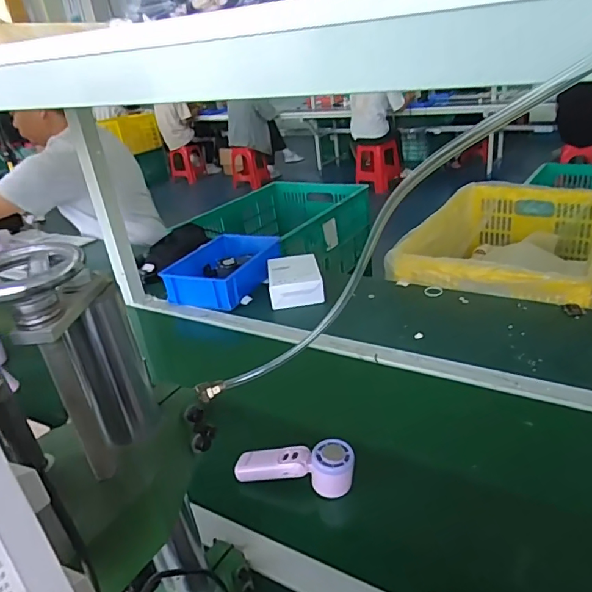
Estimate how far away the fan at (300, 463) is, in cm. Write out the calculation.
Opposite edges: (238, 458), (353, 479)
True size ≈ 16.1 cm
Apparent size = √((353 - 238)² + (479 - 458)²) = 117 px
Focal length ≈ 480 px
Depth = focal length · true size / apparent size = 480 · 16.1 / 117 = 66.1 cm
